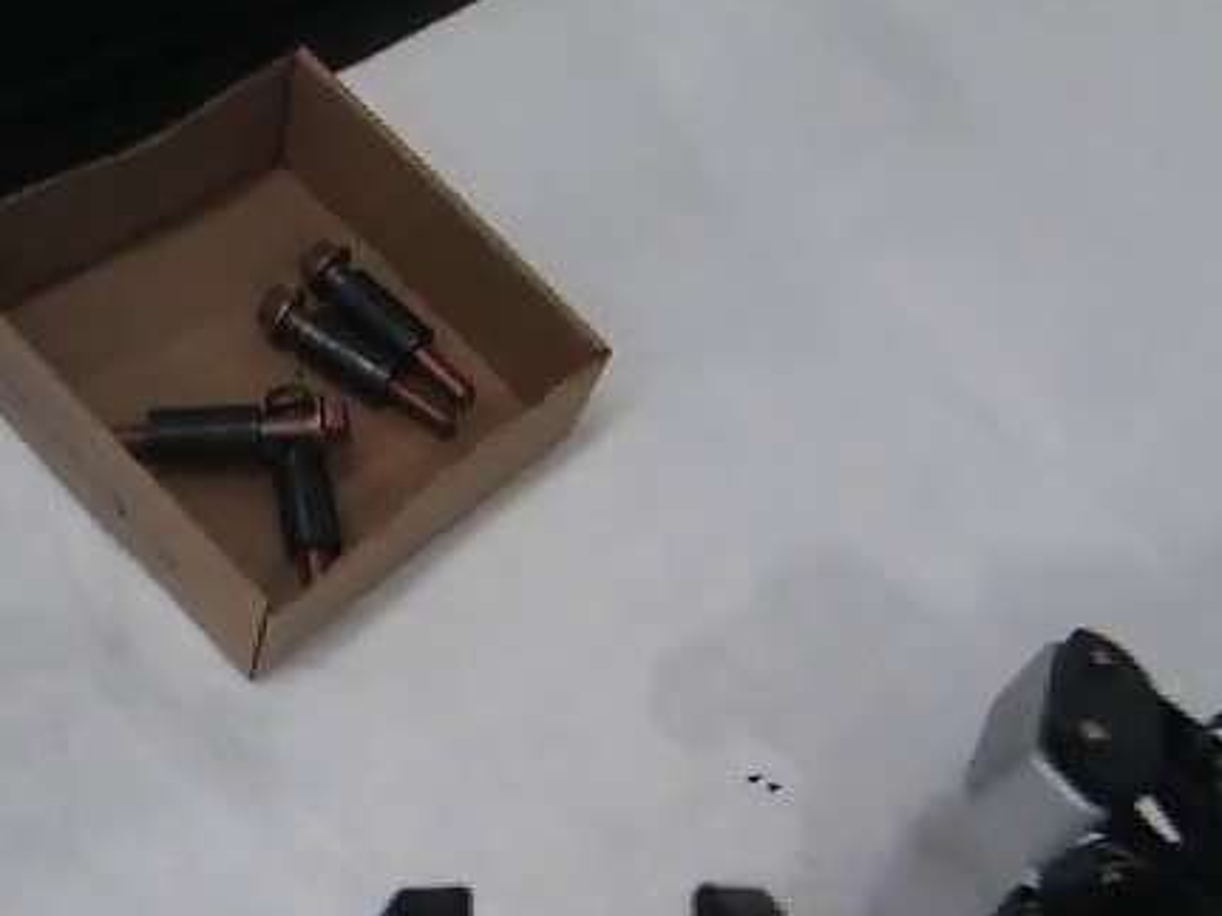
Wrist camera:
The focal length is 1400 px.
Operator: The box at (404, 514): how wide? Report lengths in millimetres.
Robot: 156mm
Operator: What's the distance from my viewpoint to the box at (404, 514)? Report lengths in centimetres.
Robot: 41.5cm
